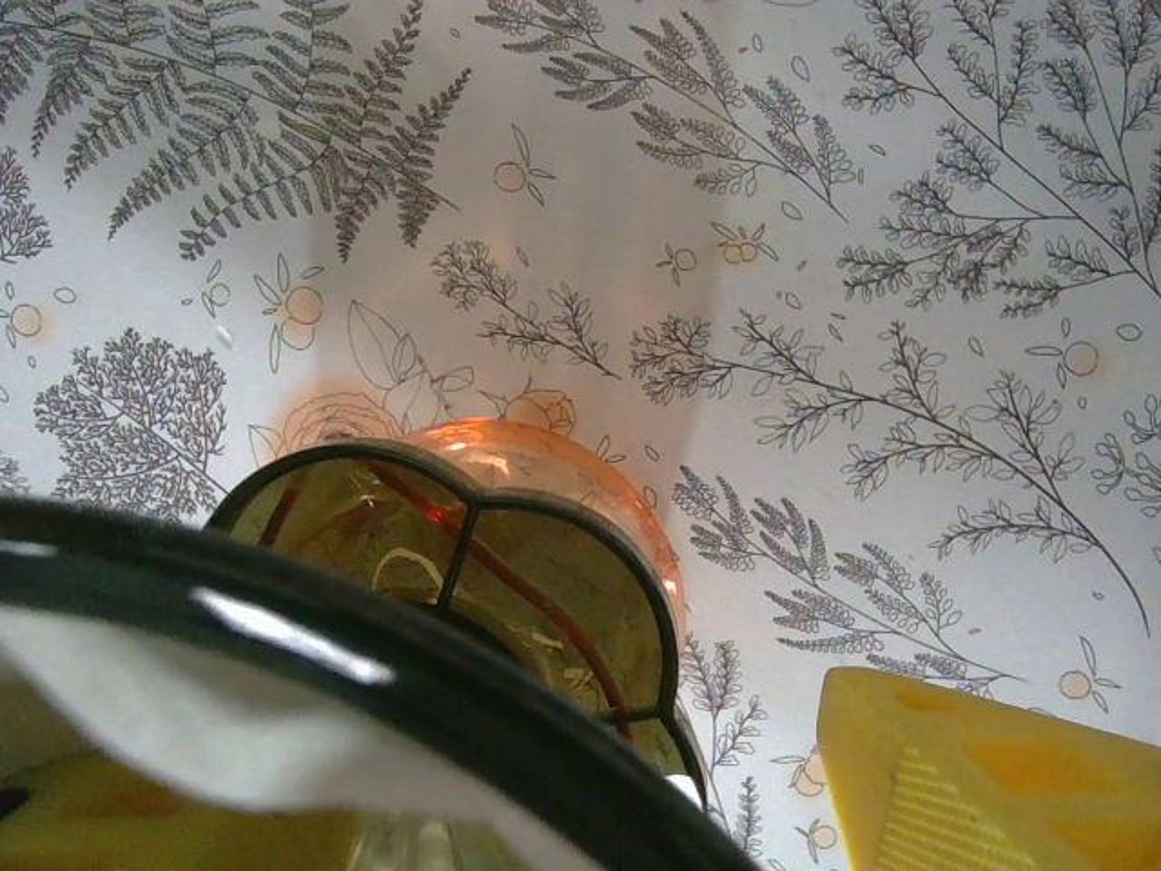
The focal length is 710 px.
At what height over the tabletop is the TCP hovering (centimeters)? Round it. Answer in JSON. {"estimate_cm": 10}
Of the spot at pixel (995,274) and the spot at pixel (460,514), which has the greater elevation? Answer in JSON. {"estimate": "spot at pixel (460,514)"}
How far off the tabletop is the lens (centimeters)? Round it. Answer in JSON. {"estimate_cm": 19}
